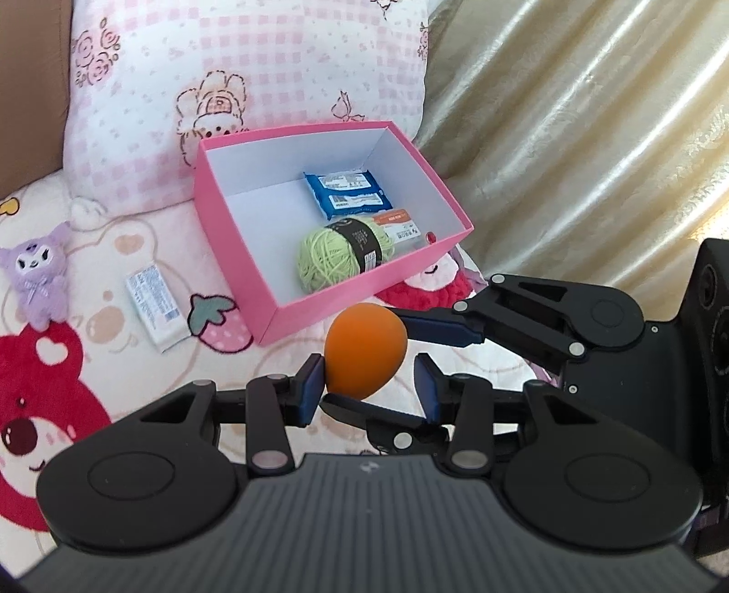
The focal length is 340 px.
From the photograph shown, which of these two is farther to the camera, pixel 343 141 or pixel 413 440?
pixel 343 141

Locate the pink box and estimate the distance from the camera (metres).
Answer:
[237,256], 0.295 metres

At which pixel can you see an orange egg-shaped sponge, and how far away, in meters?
(365, 349), 0.144 meters

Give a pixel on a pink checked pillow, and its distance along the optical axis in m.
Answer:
(228, 82), 0.341 m

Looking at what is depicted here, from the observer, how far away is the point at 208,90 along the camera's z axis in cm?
32.7

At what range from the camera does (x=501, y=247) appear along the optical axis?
74.2 centimetres

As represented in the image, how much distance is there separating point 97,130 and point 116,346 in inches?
9.26

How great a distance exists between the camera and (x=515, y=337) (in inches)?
5.68

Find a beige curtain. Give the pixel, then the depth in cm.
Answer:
(570, 114), 55.2 cm

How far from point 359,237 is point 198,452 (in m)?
0.34

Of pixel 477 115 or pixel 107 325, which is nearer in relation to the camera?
pixel 107 325

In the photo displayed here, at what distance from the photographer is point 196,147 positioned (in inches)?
13.59

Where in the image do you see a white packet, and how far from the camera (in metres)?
(155, 306), 0.296 metres

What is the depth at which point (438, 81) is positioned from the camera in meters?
0.72

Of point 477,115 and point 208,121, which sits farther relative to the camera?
point 477,115

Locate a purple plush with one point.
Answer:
(37,278)

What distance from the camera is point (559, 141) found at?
1.936 feet

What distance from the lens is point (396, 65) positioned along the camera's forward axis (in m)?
0.51

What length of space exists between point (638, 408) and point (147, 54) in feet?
1.60

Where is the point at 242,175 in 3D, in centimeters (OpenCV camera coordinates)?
(-15.7, -13.2, 39.3)

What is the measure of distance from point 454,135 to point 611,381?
83.4 cm

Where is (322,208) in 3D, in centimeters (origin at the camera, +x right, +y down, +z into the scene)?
(-6.0, -9.6, 44.0)

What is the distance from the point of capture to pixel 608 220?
1.888 feet
